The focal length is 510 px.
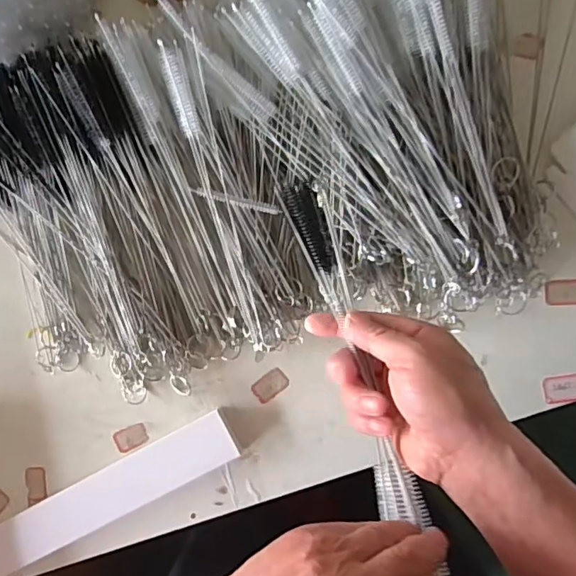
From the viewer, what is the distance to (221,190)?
48.4 cm

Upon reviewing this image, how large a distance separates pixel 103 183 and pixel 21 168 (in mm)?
96

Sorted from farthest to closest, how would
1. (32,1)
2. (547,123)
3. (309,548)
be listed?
(547,123) > (32,1) > (309,548)

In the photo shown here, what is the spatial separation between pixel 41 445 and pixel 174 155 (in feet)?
1.11

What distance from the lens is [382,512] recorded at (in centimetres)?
35.0

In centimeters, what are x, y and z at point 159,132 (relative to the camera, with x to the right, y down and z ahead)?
(-12.3, -14.6, 46.9)

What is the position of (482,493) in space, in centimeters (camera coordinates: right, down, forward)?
(10.7, 11.7, 31.4)

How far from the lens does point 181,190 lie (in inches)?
19.08

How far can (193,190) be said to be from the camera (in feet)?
1.59

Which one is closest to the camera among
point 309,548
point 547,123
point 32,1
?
point 309,548

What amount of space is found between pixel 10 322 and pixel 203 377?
221mm

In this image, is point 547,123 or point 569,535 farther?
point 547,123

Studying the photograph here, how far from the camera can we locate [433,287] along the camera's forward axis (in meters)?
0.50

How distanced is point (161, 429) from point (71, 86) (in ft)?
1.14

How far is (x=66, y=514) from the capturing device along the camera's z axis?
508 millimetres

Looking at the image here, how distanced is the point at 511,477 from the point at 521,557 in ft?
0.17

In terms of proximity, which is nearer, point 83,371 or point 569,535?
point 569,535

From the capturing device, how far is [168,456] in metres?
0.51

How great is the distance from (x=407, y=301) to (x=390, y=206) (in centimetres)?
9.0

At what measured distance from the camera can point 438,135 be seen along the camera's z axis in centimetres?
46.9

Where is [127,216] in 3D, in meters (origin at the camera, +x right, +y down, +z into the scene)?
(-0.162, -0.071, 0.490)

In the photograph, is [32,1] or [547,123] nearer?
[32,1]

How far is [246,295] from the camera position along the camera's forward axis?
1.630ft
